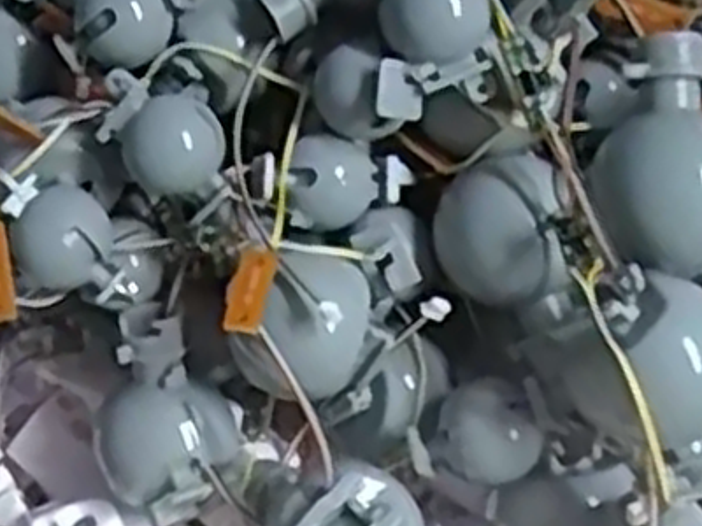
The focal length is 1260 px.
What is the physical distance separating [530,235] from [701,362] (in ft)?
0.149

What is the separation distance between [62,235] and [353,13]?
0.295ft

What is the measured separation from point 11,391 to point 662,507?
0.634ft

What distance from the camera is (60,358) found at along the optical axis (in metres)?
0.352

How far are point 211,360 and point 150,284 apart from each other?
0.091ft

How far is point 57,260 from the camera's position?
11.68 inches

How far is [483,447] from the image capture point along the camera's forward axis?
30.8 cm

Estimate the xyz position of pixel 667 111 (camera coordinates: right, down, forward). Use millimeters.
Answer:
(71, -35, 301)

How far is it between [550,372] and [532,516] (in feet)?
0.126

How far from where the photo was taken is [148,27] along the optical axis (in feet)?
1.030

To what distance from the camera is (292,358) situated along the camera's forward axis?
0.293m

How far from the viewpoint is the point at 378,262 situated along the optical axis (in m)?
0.312

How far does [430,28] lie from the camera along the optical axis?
11.66 inches

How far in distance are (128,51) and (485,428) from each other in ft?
0.417

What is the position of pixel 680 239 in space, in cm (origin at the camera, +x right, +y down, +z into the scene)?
(7.2, -0.6, 29.6)

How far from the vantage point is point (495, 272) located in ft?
0.998

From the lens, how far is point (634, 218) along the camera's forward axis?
0.973 feet

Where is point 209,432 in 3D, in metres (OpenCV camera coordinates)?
(-0.036, 0.043, 0.319)
